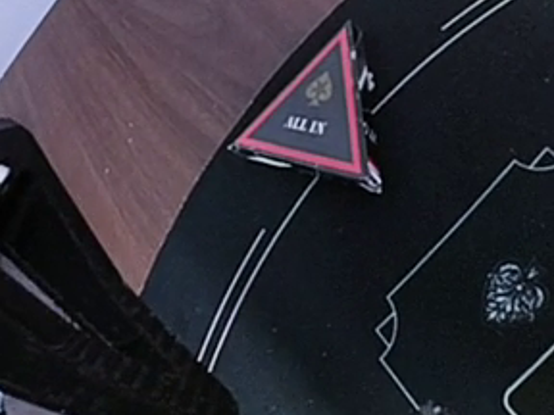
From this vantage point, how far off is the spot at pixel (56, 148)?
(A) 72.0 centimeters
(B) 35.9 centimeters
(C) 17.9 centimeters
B
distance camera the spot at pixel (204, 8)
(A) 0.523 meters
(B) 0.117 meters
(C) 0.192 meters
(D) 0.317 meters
D
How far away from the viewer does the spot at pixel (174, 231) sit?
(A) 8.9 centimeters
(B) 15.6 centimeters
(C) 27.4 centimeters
C
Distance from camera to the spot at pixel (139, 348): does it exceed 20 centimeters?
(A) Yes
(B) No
B
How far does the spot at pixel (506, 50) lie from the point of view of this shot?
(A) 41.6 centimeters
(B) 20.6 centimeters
B
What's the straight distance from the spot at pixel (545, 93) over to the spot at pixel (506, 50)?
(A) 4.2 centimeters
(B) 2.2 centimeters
B
